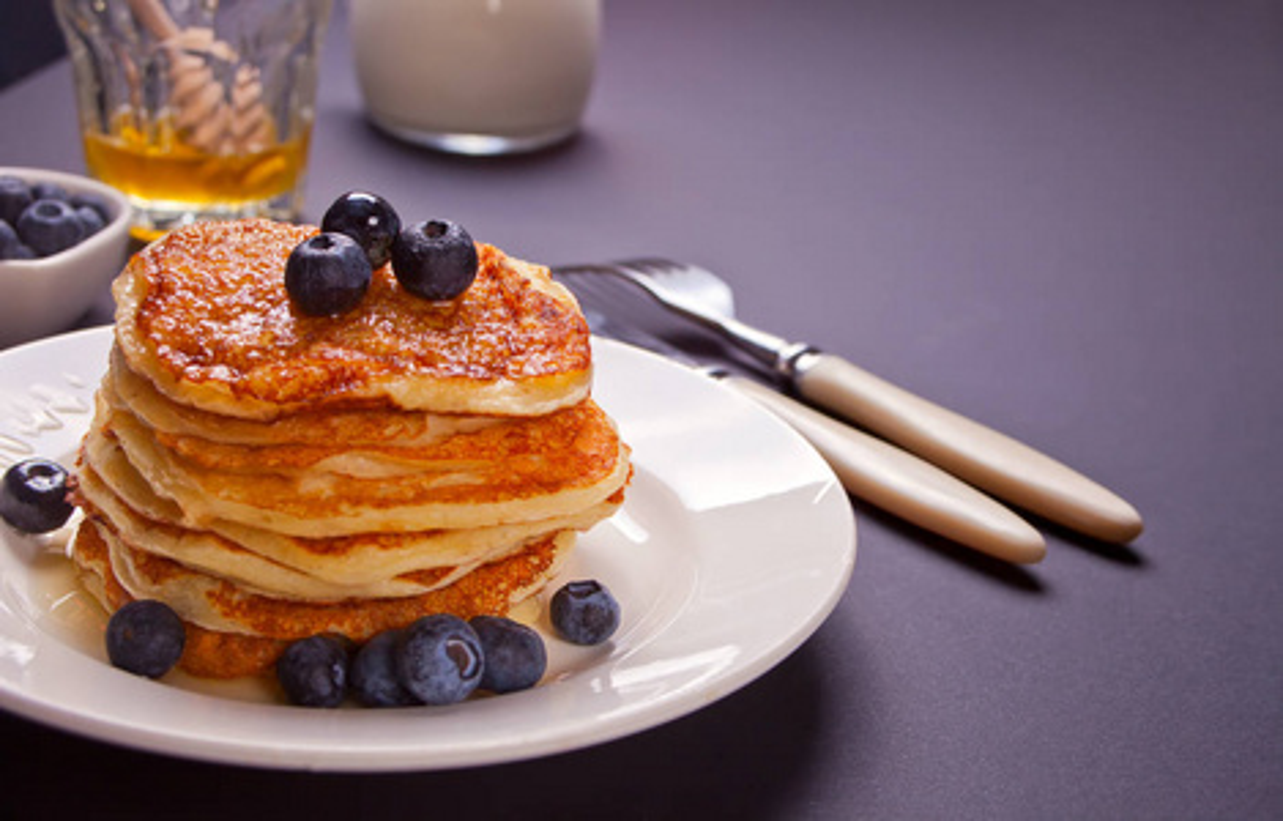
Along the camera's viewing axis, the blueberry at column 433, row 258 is 44 cm out.
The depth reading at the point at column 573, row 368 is 44 cm.
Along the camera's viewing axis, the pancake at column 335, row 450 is 42 cm out.
